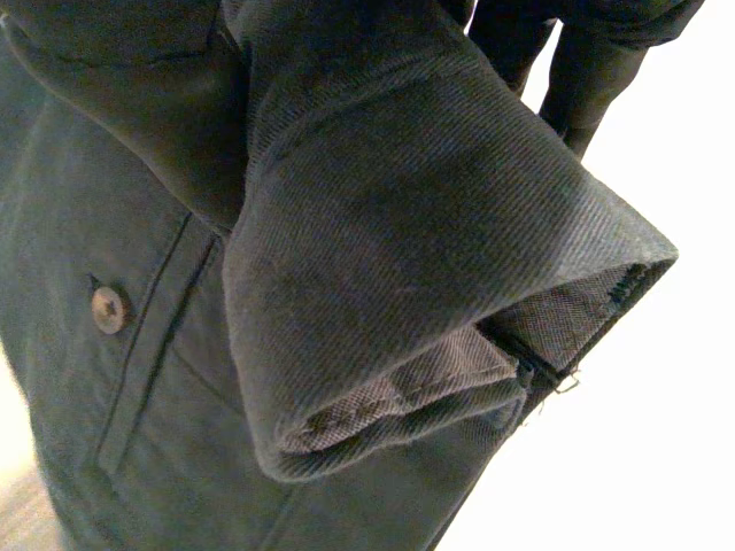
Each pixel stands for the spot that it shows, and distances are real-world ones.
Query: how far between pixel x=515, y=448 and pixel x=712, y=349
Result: 26.9 centimetres.
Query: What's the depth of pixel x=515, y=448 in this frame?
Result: 49.0 centimetres.
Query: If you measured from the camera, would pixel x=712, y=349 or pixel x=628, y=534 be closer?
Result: Pixel x=628, y=534.
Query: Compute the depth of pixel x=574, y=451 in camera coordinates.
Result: 48.7 centimetres.
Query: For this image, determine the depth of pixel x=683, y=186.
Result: 61.0 centimetres.
